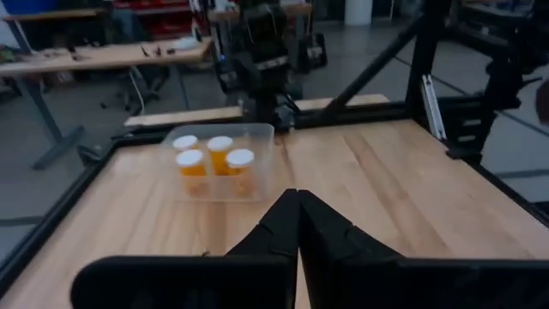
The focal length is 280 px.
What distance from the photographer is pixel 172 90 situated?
3730mm

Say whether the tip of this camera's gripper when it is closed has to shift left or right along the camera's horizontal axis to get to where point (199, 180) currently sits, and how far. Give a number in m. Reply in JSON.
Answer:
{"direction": "left", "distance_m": 0.140}

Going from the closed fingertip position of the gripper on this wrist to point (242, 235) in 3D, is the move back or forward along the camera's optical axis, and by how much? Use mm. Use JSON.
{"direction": "forward", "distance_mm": 307}

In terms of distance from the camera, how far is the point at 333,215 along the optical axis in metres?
0.082

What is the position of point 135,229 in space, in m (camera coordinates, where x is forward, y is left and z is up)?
(0.441, 0.226, -0.115)

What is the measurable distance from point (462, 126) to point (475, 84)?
109.88 inches

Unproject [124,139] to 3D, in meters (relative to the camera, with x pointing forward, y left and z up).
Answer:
(0.681, 0.374, 0.045)

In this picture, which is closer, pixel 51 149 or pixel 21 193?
pixel 21 193

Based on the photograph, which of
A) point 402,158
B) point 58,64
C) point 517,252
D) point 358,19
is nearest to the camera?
point 517,252

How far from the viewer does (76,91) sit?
4068mm

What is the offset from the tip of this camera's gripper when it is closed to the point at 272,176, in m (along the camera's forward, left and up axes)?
(0.432, 0.019, -0.017)

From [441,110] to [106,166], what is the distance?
0.815 meters

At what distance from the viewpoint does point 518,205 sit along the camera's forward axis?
0.433 meters

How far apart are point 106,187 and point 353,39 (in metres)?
4.696

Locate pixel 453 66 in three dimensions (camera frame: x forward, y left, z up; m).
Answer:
(3.477, -2.233, 1.151)

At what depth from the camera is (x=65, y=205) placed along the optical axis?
48.5 cm

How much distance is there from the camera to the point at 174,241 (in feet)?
1.360

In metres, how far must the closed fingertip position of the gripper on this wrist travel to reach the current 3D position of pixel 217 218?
0.366

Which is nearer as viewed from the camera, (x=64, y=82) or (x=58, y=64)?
(x=58, y=64)

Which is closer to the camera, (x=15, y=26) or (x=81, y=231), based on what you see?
(x=81, y=231)

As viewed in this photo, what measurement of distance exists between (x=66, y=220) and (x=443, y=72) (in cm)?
385.4

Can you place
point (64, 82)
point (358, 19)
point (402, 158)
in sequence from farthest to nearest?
point (358, 19) > point (64, 82) > point (402, 158)

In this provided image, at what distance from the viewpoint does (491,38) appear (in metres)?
0.726

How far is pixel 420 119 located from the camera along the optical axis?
27.26 inches

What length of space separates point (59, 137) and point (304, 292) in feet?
10.560

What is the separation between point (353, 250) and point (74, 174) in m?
2.718

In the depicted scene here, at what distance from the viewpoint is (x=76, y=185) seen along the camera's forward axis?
20.88 inches
